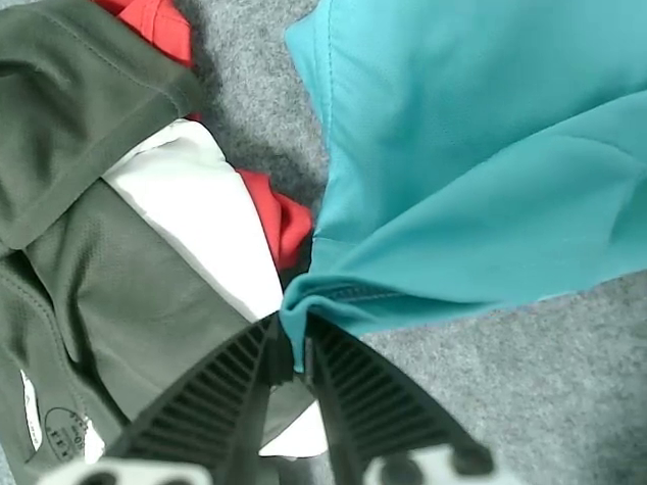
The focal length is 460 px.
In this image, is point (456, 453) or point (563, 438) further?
point (563, 438)

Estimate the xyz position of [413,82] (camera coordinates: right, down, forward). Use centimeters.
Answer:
(3.0, -5.4, 15.6)

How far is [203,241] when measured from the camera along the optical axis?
0.524 ft

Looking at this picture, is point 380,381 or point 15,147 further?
point 15,147

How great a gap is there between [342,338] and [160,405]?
46 mm

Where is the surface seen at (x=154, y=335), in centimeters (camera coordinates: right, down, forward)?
(-6.0, 3.3, 16.4)

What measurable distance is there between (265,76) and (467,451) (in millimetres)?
148

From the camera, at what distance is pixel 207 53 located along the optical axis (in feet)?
0.589

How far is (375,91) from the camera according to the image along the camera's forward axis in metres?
0.156

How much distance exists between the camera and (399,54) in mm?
154

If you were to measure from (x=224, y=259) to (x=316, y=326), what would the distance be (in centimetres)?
5.0

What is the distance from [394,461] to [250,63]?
5.94 inches

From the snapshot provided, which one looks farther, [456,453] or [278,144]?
[278,144]

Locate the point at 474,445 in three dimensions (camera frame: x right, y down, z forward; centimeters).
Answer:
(2.5, 3.4, 8.0)

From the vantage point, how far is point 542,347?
6.99 inches

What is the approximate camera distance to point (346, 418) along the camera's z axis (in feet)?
0.299

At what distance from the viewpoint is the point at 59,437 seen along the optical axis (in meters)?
0.185

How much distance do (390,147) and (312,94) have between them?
38 mm

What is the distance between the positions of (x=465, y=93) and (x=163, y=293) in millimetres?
123

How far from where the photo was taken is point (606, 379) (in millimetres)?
176

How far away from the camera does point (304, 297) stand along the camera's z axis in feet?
0.426
